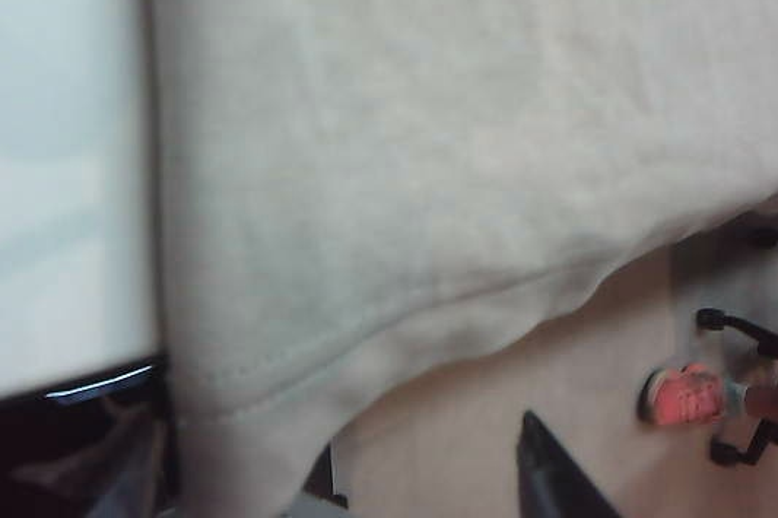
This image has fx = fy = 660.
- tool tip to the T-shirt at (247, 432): 0.6 inches.
